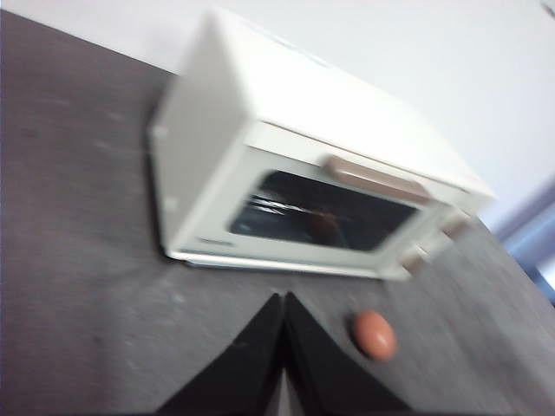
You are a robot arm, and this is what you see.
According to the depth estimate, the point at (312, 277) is 527mm from the camera.
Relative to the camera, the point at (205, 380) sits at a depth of 76mm.
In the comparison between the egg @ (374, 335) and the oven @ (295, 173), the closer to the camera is the oven.
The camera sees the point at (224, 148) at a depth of 317mm.
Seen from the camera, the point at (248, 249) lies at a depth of 420mm.
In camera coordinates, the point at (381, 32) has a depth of 783mm.
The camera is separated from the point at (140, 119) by 573mm.
